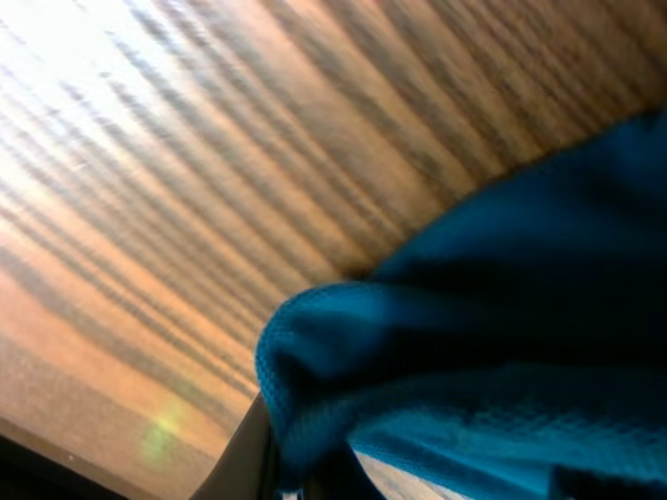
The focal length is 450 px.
For the tool tip to get to the dark blue fabric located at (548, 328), move it 46 mm to the right, 25 mm up and 5 mm back.
